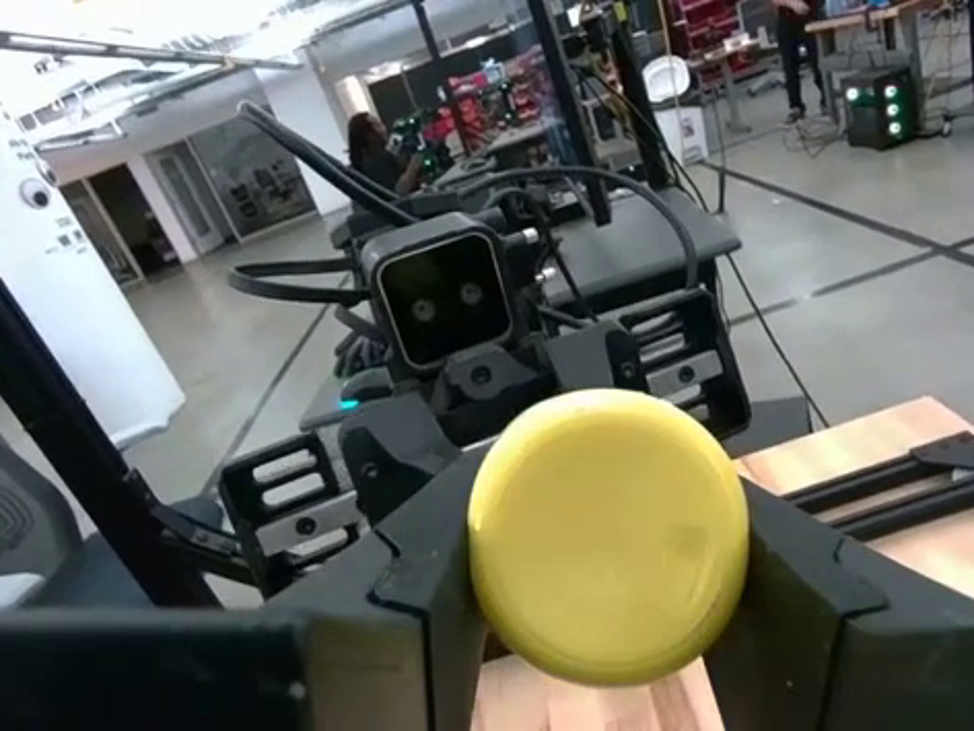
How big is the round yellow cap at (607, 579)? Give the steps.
Actual span ≈ 3.4 cm
Endpoints: (607, 390), (607, 684)
Span in the image = 684 - 390 = 294 px
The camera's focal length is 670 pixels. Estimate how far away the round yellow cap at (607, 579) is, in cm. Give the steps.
Distance = focal length · actual span / span in the image = 670 · 3.4 / 294 = 7.7 cm
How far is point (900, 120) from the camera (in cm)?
452.4
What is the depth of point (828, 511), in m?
0.648
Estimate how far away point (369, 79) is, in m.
5.270
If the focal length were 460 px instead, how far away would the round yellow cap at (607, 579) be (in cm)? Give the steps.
Distance = focal length · actual span / span in the image = 460 · 3.4 / 294 = 5.3 cm
